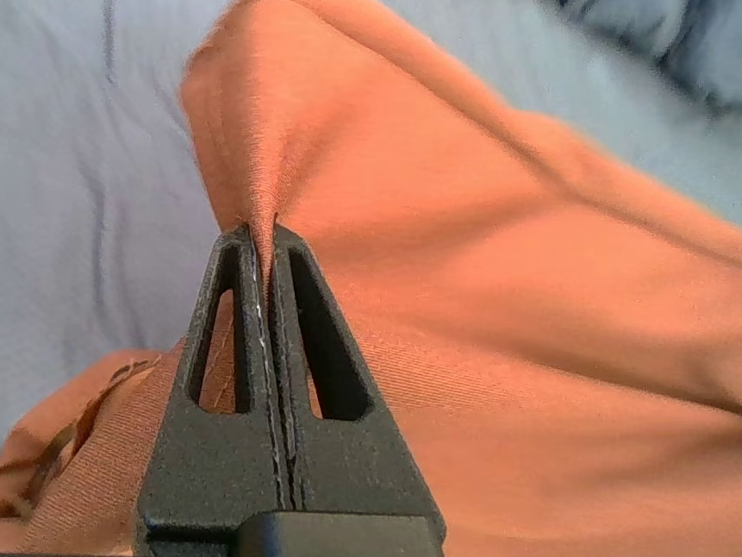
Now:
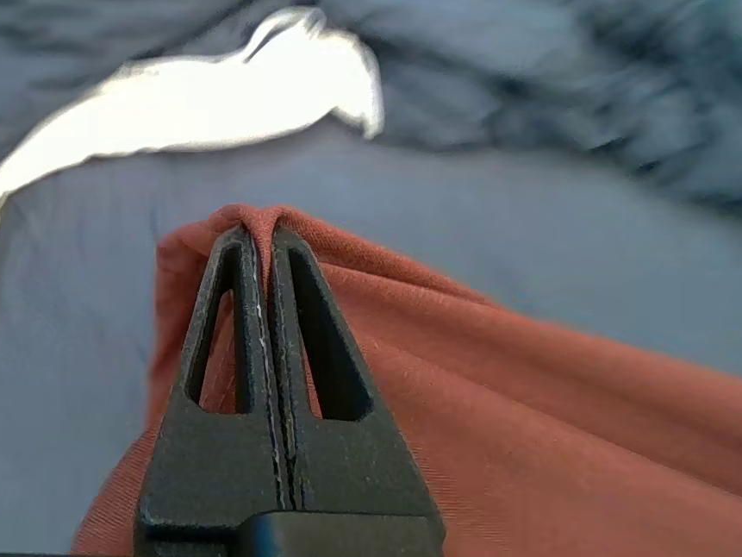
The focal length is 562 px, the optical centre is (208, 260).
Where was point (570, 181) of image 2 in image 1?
out of view
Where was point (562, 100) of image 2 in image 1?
out of view
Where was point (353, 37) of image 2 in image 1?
out of view
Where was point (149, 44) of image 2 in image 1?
out of view
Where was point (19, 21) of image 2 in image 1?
out of view
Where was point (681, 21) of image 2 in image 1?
out of view
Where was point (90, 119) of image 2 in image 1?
out of view
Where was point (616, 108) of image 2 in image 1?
out of view
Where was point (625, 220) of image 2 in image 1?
[535, 31]
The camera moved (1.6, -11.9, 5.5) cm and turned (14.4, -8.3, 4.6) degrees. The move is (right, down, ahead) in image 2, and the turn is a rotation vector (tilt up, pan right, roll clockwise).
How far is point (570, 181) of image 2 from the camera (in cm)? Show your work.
Same point in image 1: out of view, so can't triangulate
Depth ~ 76.4 cm
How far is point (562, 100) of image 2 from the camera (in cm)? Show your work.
Same point in image 1: out of view, so can't triangulate
Depth ~ 76.6 cm
